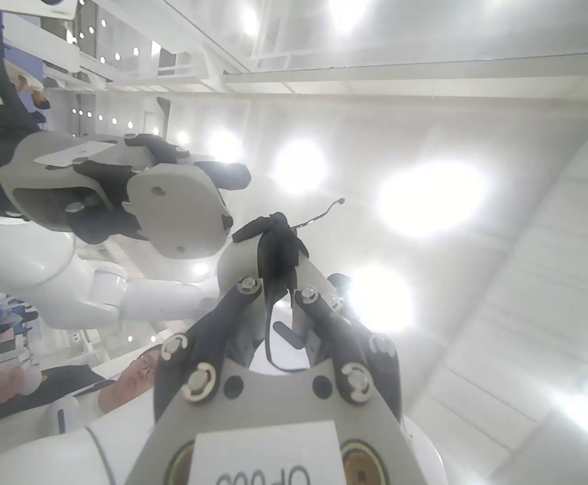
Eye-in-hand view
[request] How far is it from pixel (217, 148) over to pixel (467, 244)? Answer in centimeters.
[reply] ~660.0 cm.
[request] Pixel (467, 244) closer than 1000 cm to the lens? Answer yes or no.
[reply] Yes.
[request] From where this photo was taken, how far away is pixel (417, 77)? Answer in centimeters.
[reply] ~393.0 cm.
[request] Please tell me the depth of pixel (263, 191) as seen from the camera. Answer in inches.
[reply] ~232.0 in.
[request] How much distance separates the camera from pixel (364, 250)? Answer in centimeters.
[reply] ~533.4 cm.
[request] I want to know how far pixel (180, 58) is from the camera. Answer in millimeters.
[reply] ~5062 mm.
